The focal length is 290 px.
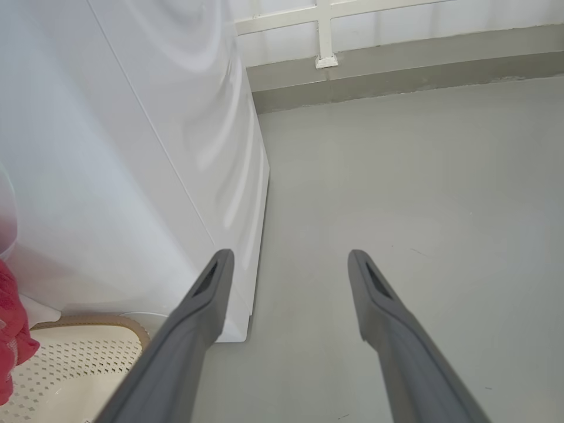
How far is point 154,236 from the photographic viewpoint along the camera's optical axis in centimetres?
23.8

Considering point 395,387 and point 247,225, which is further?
point 247,225

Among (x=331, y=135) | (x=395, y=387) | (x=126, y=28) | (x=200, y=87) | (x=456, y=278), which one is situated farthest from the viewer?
(x=331, y=135)

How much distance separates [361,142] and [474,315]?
47.2 cm

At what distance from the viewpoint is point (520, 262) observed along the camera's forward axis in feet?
1.437

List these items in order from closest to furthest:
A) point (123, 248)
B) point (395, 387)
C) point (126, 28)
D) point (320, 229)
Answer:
1. point (395, 387)
2. point (126, 28)
3. point (123, 248)
4. point (320, 229)

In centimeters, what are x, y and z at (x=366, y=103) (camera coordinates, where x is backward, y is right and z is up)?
(-86.4, 25.5, 32.5)

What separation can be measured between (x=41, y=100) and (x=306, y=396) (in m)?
0.405

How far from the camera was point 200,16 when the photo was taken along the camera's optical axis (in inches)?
13.06

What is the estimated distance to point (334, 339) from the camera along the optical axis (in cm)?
41.0

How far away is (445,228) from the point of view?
1.673ft

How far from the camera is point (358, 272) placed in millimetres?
90

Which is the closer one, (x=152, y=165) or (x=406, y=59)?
(x=152, y=165)

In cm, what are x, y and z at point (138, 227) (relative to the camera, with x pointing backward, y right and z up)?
(-23.1, -11.6, -1.3)

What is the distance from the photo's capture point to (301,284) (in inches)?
19.03

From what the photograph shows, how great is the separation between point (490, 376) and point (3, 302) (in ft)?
1.770

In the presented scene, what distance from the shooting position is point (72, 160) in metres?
0.184

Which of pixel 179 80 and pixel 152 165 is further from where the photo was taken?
pixel 179 80

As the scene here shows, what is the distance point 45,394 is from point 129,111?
47.5cm

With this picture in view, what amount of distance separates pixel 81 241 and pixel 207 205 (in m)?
0.121

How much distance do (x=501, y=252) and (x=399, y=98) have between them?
56.0 centimetres

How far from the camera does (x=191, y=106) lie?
29.6 centimetres

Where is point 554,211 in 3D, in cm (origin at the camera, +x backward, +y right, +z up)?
(-48.8, 47.7, 0.0)
